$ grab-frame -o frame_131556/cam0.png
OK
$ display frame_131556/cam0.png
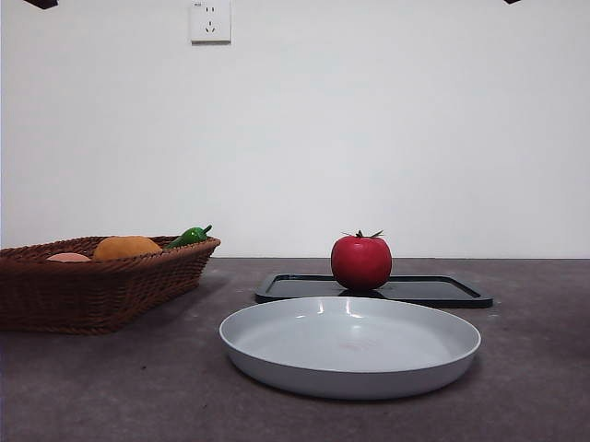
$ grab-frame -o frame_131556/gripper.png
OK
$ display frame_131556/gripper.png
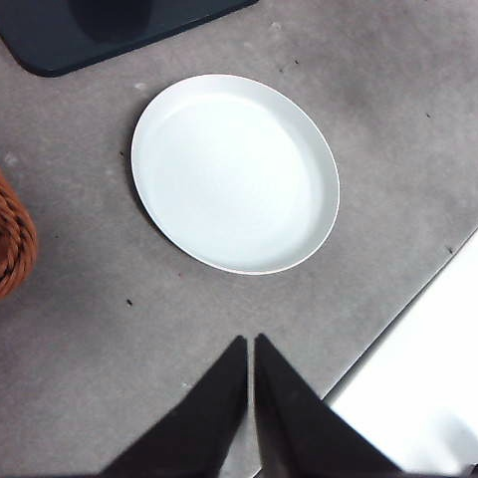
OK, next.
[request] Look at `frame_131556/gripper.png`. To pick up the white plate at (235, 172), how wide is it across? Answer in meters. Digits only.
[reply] 0.189
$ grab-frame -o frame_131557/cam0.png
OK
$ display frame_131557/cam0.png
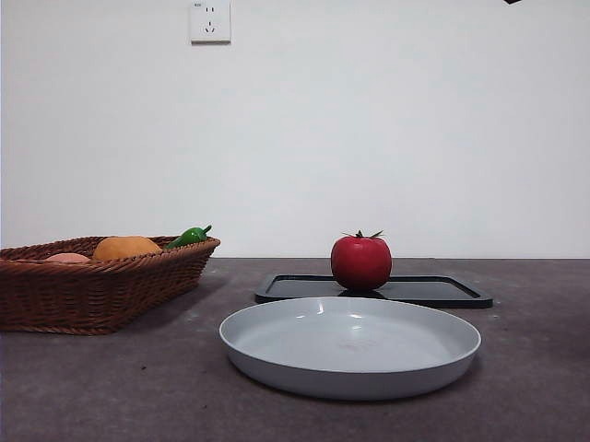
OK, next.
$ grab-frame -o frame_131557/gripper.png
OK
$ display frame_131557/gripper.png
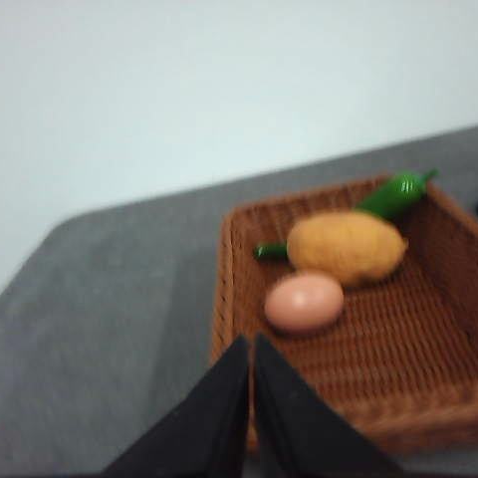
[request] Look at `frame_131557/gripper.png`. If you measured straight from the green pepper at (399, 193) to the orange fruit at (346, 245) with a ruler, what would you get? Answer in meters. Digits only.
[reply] 0.087
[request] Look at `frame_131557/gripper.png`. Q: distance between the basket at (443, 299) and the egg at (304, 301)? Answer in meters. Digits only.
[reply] 0.109
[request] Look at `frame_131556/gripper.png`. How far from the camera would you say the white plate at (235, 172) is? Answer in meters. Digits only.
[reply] 0.399
